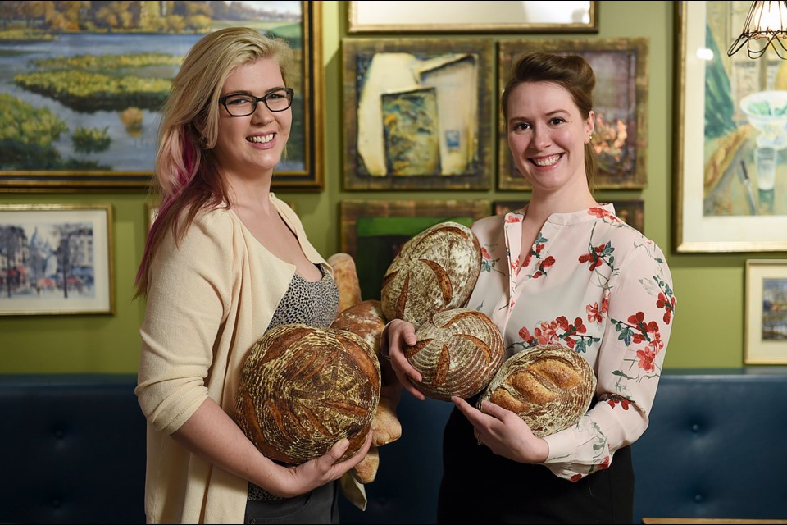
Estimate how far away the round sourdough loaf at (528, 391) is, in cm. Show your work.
Edge pixels: (499, 367), (588, 410)
Real span ≈ 16.9 cm
Apparent span = √((588 − 499)² + (410 − 367)²) = 99 px
Focal length ≈ 650 px
Distance from the camera = focal length × real span / apparent span = 650 × 16.9 / 99 = 111.0 cm
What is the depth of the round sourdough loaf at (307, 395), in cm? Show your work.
Edge pixels: (235, 395), (380, 395)
Real span ≈ 23.6 cm
Apparent span = 380 − 235 = 145 px
Distance from the camera = focal length × real span / apparent span = 650 × 23.6 / 145 = 105.8 cm
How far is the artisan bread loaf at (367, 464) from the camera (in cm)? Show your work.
Edge pixels: (377, 448), (354, 477)
Real span ≈ 7.5 cm
Apparent span = √((377 − 354)² + (477 − 448)²) = 37 px
Distance from the camera = focal length × real span / apparent span = 650 × 7.5 / 37 = 131.8 cm
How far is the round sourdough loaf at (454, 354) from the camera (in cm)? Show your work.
Edge pixels: (404, 354), (504, 354)
Real span ≈ 17.7 cm
Apparent span = 504 − 404 = 100 px
Distance from the camera = focal length × real span / apparent span = 650 × 17.7 / 100 = 115.0 cm
